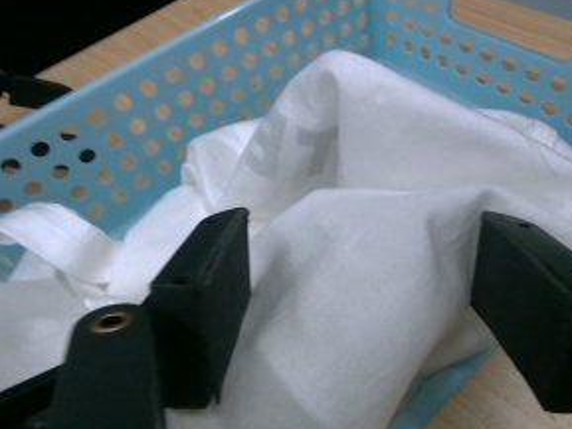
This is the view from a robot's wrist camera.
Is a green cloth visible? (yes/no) no
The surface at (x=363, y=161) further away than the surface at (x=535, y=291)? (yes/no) yes
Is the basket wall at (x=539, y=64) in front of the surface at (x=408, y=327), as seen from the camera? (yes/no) no
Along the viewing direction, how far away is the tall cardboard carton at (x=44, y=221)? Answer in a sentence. I can't find the tall cardboard carton in this picture.
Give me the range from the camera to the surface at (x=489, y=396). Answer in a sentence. It's roughly 170 mm from the lens.
